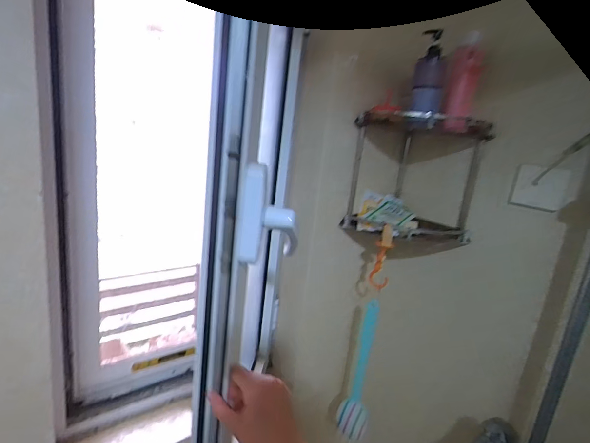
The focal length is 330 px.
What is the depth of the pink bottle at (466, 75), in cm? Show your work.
Edges: (472, 31), (455, 132)
Actual size parallel to the image plane ~ 23.3 cm
Size in pixels = sqrt((472 - 455)**2 + (132 - 31)**2) = 102 px
Depth = focal length * actual size / size in pixels = 330 * 23.3 / 102 = 75.4 cm
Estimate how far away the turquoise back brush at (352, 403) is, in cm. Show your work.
Edges: (367, 303), (351, 440)
Actual size parallel to the image plane ~ 34.9 cm
Size in pixels = sqrt((367 - 351)**2 + (440 - 303)**2) = 138 px
Depth = focal length * actual size / size in pixels = 330 * 34.9 / 138 = 83.5 cm
